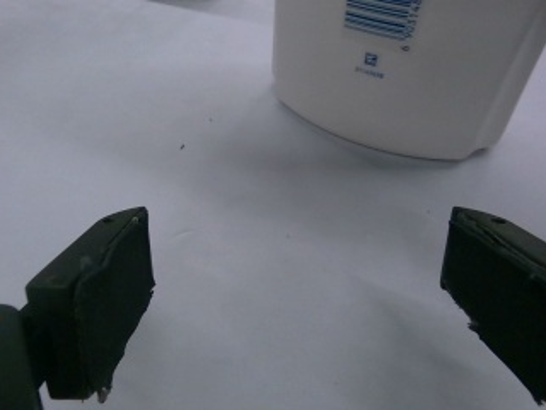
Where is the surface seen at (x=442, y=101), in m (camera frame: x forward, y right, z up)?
(0.129, 0.058, 0.036)

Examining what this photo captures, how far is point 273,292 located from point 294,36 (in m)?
0.10

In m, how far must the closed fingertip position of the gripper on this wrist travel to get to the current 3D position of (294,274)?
0.02

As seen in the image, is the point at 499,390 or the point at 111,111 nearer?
the point at 499,390

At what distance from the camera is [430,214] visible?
140mm

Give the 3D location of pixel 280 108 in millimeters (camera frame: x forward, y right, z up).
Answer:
(177, 4, 46)

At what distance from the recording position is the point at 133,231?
83mm

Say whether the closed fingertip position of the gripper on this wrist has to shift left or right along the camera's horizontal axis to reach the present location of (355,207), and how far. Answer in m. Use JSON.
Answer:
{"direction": "right", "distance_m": 0.026}

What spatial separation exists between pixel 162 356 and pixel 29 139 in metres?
0.13

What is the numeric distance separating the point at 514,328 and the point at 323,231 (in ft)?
0.24

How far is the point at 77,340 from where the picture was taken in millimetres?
62

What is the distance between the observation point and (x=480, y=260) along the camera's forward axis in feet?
0.26

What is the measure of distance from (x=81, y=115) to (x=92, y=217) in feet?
0.21

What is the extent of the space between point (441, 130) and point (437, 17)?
0.142 ft

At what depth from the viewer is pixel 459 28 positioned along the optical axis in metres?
0.11

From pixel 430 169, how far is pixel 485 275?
81 millimetres

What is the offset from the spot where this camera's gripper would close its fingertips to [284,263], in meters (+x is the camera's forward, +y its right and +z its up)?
(0.018, -0.002, -0.014)

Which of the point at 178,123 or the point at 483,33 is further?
the point at 178,123

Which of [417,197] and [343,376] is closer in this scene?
[343,376]

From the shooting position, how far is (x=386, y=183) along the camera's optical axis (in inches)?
5.87

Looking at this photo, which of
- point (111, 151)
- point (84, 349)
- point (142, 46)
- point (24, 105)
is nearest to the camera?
point (84, 349)

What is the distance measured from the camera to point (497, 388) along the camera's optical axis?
0.348 ft

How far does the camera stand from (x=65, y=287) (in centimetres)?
6.0

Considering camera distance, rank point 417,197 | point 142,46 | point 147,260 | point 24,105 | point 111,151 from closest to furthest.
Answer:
point 147,260 < point 417,197 < point 111,151 < point 24,105 < point 142,46

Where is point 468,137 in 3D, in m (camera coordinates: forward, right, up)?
(0.139, 0.073, 0.025)

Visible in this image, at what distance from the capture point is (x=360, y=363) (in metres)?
0.11

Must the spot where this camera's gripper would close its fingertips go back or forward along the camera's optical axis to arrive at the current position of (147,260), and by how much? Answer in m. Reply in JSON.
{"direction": "back", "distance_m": 0.023}
